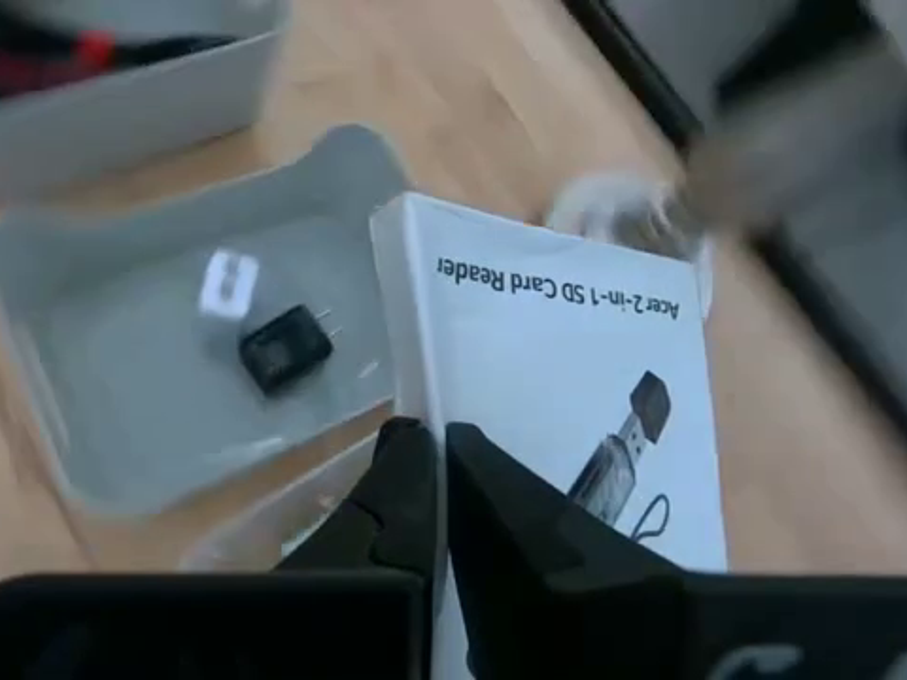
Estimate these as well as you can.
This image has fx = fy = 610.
Operator: If this photo were printed mirror-reversed across a two-page spread, which page would the small black cube located at (282, 350) be on, left or right?
Robot: right
Operator: Would the small black cube located at (282, 350) need a longer hook than the white packet located at (552, 380) to pull it in to the camera?
Robot: yes
Operator: If the arm is centered on the white packet located at (552, 380) and needs to be centered on the small black cube located at (282, 350), does it move right or left in the camera view?
Robot: left
